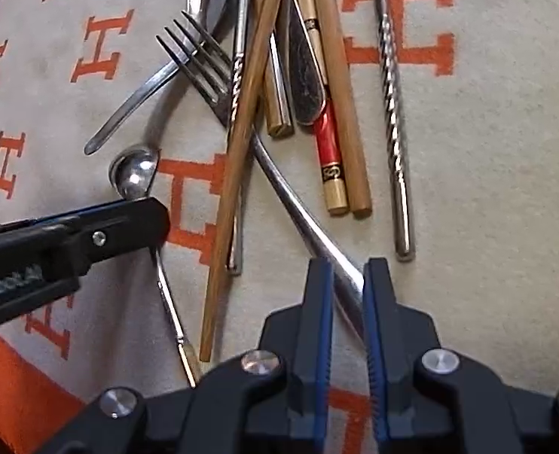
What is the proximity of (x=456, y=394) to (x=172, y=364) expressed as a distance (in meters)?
0.132

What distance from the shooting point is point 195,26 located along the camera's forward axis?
191 millimetres

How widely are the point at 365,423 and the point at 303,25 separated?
0.471ft

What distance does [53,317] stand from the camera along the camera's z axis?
0.223m

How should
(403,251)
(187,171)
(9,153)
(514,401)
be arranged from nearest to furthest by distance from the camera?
1. (514,401)
2. (403,251)
3. (187,171)
4. (9,153)

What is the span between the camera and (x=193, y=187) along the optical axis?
184 mm

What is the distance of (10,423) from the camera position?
23.7 centimetres

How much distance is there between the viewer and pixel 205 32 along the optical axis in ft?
0.613

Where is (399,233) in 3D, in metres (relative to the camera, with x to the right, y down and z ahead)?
(0.037, 0.002, 0.139)

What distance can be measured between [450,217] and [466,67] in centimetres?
5.1

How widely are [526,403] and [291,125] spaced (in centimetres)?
12.2

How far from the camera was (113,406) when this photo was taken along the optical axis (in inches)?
2.86

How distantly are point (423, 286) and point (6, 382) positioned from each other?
0.837 feet

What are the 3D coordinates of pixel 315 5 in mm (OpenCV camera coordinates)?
(13, -86, 165)

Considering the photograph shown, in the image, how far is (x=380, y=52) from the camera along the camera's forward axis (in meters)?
0.151

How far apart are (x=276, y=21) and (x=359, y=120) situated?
5.6 cm

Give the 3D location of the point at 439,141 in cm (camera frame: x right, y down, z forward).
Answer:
(5.1, -2.7, 13.9)

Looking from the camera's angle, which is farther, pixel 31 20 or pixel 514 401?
pixel 31 20

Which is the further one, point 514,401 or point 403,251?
point 403,251

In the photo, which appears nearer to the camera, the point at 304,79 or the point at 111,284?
the point at 304,79

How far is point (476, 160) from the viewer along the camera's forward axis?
0.435 ft

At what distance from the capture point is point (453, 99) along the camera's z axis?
13.8cm

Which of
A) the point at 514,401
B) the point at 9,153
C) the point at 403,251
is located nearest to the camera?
the point at 514,401
